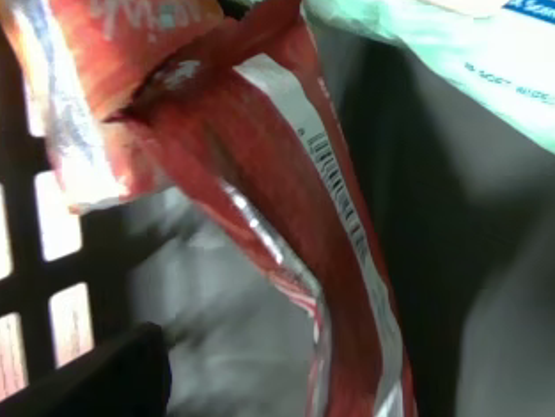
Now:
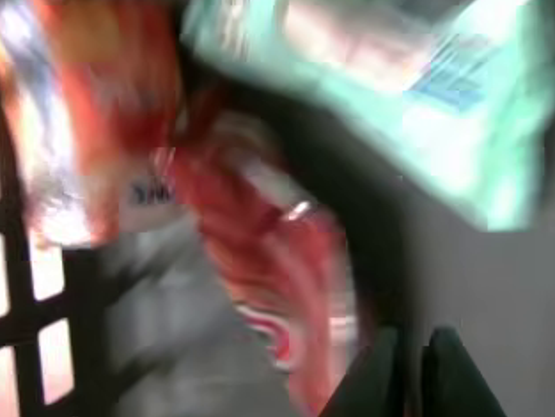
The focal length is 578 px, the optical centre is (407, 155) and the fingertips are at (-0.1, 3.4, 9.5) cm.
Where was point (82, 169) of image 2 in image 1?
[93, 109]
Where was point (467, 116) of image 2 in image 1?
out of view
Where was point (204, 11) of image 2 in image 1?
out of view
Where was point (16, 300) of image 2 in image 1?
[22, 261]
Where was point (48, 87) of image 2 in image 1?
[38, 6]
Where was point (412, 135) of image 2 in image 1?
[511, 66]
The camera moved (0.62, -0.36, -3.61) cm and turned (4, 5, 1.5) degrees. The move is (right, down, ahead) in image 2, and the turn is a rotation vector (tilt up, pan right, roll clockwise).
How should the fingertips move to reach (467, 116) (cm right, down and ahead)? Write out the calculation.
In image 1: out of view, so can't triangulate
Depth ≈ 16.4 cm
Right of the camera = (x − centre x) × depth ÷ focal length = (467 − 407) × 16.4 ÷ 578 = 1.7 cm
Down from the camera = (y − centre y) × depth ÷ focal length = (116 − 155) × 16.4 ÷ 578 = -1.1 cm
Offset = (right, down, depth) − fingertips = (1.7, -1.1, 16.4) − (-0.1, 3.4, 9.5) = (1.8, -4.5, 6.9) cm
Is that point where the fingertips would close? no
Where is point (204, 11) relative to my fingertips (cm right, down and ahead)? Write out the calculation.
In image 1: out of view, so can't triangulate
Depth ≈ 17.8 cm
Right of the camera = (x − centre x) × depth ÷ focal length = (204 − 407) × 17.8 ÷ 578 = -6.3 cm
Down from the camera = (y − centre y) × depth ÷ focal length = (11 − 155) × 17.8 ÷ 578 = -4.4 cm
Offset = (right, down, depth) − fingertips = (-6.3, -4.4, 17.8) − (-0.1, 3.4, 9.5) = (-6.2, -7.8, 8.3) cm
Is that point where the fingertips would close? no
